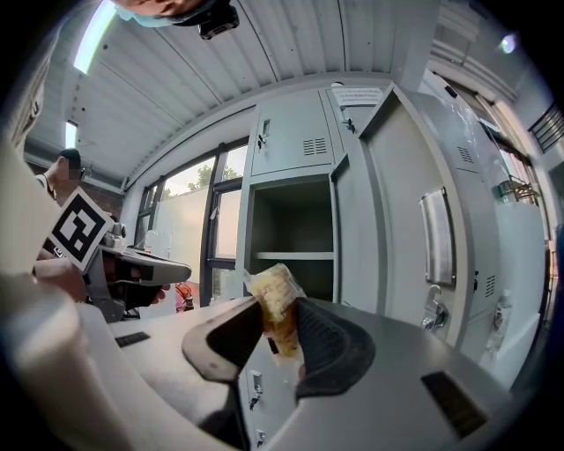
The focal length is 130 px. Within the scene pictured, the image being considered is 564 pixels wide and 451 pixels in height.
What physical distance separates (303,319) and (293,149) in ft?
1.42

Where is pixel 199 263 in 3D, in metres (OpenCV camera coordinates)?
(-0.882, 0.377, 1.266)

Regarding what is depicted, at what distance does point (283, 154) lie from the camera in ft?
1.27

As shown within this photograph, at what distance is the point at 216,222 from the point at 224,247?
29.5cm

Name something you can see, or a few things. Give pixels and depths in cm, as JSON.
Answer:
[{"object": "yellow snack bag", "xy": [273, 299], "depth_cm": 9.5}]

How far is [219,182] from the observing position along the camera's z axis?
1.39 meters

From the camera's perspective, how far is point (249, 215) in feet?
1.29

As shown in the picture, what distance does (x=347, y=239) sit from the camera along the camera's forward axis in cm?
26.5

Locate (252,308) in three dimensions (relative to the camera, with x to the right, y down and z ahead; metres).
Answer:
(-0.022, 0.059, 0.088)

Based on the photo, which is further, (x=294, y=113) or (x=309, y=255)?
(x=294, y=113)

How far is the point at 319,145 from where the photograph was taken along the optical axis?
35.6cm

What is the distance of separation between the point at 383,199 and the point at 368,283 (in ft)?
0.41

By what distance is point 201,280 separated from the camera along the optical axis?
1239 millimetres

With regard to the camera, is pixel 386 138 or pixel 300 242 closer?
pixel 386 138

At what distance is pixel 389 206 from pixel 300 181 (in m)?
0.26

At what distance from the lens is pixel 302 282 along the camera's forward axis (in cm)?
68.7

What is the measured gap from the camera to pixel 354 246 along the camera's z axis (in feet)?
0.77

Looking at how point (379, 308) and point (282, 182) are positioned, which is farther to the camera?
point (282, 182)
